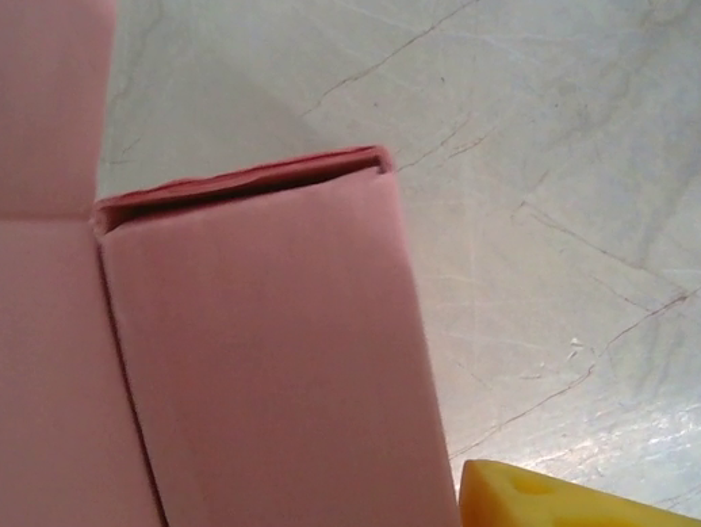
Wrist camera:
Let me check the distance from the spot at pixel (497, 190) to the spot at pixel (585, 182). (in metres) Close to 0.027 m.
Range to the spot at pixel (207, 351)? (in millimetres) Maybe 65 mm.
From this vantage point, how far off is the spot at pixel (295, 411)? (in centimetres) Roughly 6.6 cm.
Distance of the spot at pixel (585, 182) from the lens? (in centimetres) Its depth is about 16.8 cm.
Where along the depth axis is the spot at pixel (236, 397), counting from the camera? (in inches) 2.6 in or so.
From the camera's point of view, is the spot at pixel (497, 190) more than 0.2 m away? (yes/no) No.
